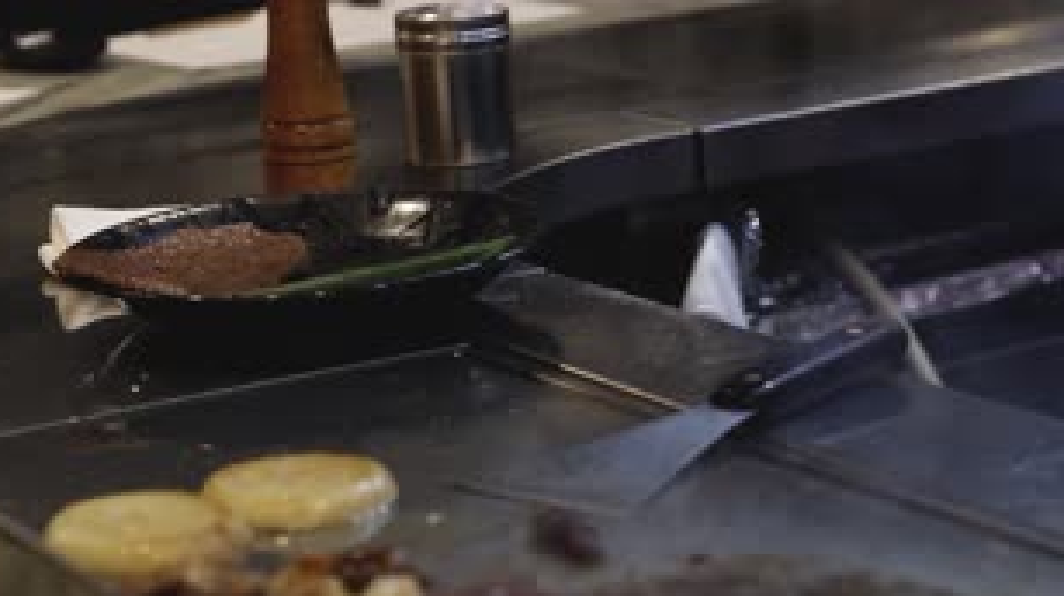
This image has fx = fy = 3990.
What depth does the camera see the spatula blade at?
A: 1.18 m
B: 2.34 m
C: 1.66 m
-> C
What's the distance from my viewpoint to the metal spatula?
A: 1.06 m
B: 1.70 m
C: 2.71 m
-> B
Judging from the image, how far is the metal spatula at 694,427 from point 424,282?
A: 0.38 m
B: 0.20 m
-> B
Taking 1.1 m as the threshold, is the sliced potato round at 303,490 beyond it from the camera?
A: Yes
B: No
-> A
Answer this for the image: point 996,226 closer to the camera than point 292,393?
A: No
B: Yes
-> A
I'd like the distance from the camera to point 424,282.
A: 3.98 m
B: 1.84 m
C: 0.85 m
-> B
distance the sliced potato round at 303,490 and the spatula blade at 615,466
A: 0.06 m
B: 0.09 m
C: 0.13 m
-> C
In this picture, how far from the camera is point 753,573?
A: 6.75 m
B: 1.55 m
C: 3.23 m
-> B
